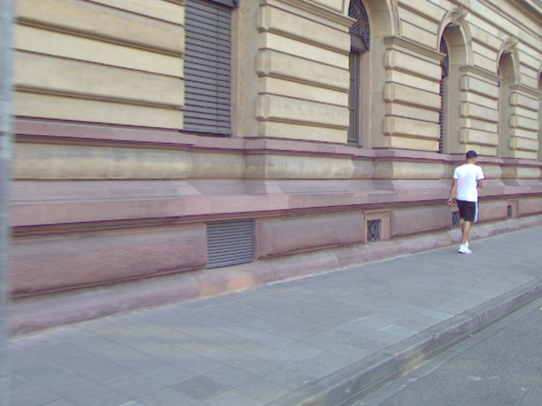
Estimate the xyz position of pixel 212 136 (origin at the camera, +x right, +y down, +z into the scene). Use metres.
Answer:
(-0.70, -0.76, 7.22)

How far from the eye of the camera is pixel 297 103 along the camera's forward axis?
808 cm

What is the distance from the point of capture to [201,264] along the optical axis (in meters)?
6.56

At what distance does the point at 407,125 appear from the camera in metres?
10.7

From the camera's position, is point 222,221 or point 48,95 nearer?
point 48,95

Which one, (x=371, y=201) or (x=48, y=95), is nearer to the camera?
(x=48, y=95)

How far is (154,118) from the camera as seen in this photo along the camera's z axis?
243 inches

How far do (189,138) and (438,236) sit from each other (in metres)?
6.49

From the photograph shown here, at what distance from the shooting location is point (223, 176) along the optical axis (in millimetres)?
7541

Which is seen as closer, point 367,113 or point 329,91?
point 329,91

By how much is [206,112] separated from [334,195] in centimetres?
216

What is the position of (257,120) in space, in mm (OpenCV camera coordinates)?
(-176, -1014, 7773)

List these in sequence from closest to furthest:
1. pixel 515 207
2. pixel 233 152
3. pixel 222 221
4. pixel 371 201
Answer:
pixel 222 221 < pixel 233 152 < pixel 371 201 < pixel 515 207

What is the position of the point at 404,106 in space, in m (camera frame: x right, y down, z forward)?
(2.29, -1.61, 10.63)

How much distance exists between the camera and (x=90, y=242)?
5.39 meters

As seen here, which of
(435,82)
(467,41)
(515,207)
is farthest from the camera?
(515,207)

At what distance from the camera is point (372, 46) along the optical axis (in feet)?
34.2

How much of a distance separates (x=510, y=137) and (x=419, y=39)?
6312 millimetres

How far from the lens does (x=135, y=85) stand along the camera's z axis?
5905 mm

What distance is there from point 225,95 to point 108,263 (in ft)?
9.77

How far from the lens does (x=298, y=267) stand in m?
7.85

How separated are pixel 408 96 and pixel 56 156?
23.0 ft

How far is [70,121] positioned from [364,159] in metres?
5.91
